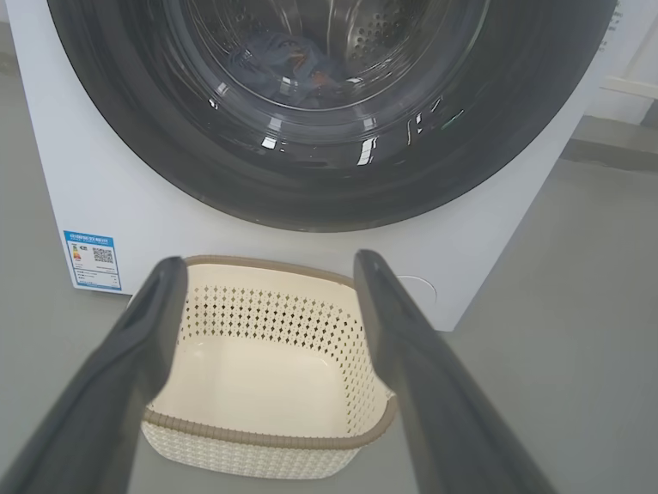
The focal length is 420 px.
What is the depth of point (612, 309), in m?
0.72
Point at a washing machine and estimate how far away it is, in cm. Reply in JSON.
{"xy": [234, 51], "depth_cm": 42.6}
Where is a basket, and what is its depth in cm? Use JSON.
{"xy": [272, 403], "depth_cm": 52.5}
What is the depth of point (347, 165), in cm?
43.6
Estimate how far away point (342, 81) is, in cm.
43.7
